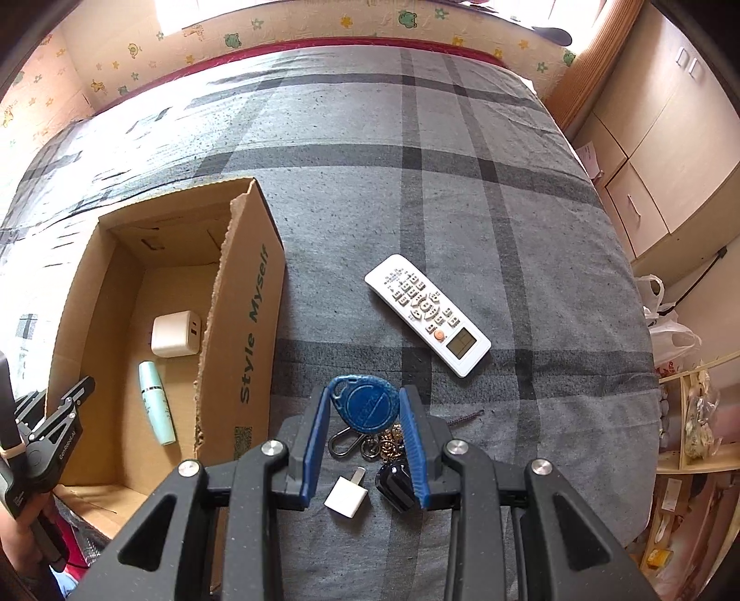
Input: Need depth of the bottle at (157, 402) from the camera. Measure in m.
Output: Looks like 0.218 metres.
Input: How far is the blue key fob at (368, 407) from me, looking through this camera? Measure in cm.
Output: The camera is 11.7 centimetres from the blue key fob at (368, 407).
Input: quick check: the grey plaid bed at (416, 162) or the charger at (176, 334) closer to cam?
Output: I'd say the charger.
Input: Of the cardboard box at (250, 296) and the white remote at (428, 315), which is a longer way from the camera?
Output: The white remote is deeper.
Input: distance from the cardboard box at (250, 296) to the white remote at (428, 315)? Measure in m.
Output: Looks like 0.156 metres.
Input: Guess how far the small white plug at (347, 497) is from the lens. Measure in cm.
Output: About 19.8 centimetres from the camera.
